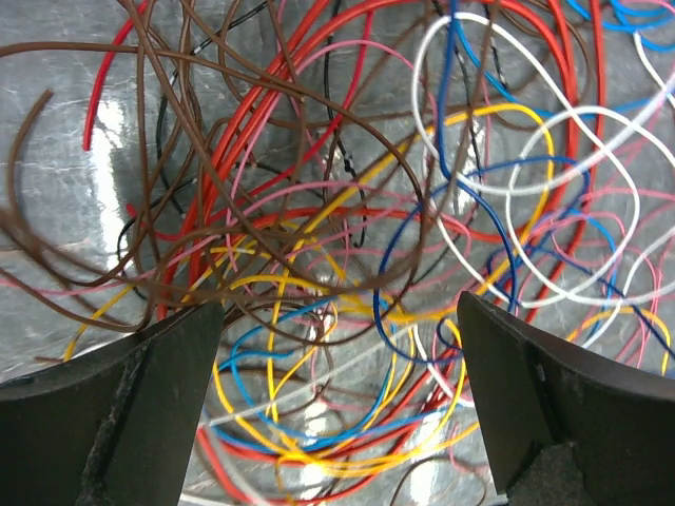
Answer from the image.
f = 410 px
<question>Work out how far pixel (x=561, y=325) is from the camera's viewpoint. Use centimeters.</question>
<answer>Somewhere near 22.6 centimeters.</answer>
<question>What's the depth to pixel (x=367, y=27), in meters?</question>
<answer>Approximately 0.144 meters.</answer>
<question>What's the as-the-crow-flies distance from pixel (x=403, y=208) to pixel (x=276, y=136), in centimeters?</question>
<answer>I get 6.0 centimeters.</answer>
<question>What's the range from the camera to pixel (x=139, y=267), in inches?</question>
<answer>5.9 inches, roughly.</answer>
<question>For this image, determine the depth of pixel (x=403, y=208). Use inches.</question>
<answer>About 6.9 inches from the camera.</answer>
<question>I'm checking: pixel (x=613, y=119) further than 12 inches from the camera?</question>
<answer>no</answer>
